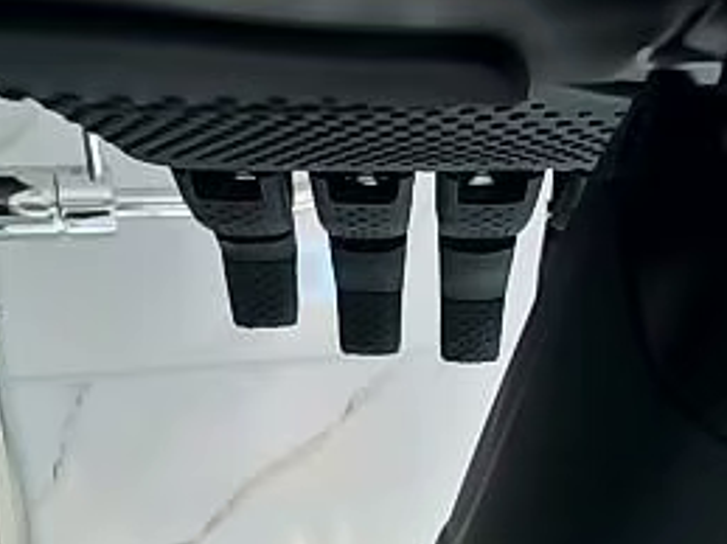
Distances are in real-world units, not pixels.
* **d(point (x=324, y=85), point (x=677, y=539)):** 48 millimetres
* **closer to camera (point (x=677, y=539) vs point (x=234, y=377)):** point (x=677, y=539)
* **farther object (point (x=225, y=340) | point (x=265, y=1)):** point (x=225, y=340)
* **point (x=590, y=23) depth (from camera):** 64 millimetres
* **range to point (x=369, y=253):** 193 millimetres
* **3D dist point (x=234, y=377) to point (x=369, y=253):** 543 millimetres
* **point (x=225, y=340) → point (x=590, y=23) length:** 663 millimetres
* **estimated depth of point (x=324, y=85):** 73 millimetres
